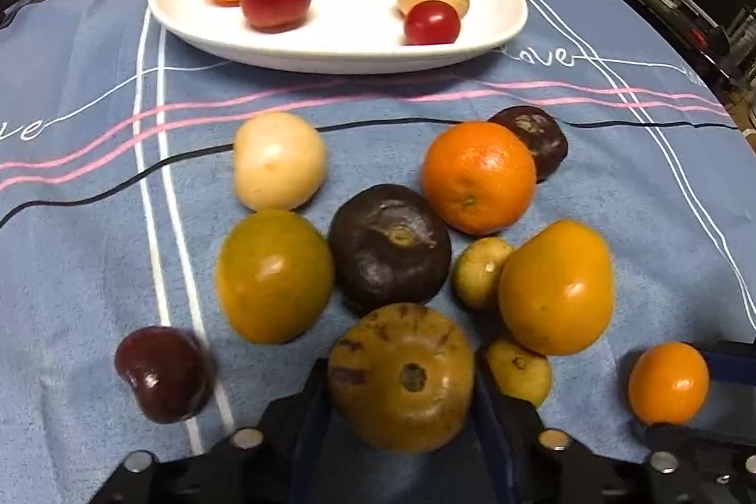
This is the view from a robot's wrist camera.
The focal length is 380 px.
Say the depth of the white plate located at [349, 35]. I need it in cm. Just the number.
19.0
If you stretched a string from the brownish-yellow fruit located at [400, 370] straight to the white plate located at [349, 35], how long would it be (cm)? Just the number.
18.8
I need to know which is nearer the camera, the brownish-yellow fruit located at [400, 370] or the pale fruit located at [280, 155].
brownish-yellow fruit
How wide should I open the fingers to get around the brownish-yellow fruit located at [400, 370] (cm)? Just the number.
4.1
